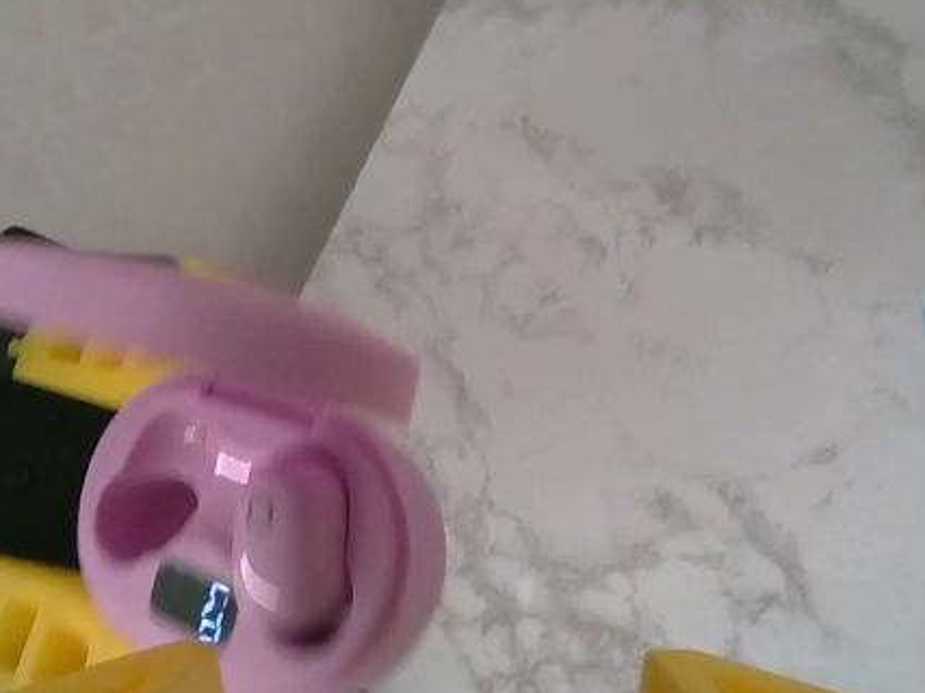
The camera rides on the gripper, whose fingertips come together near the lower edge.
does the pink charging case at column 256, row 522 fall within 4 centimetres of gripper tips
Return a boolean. True
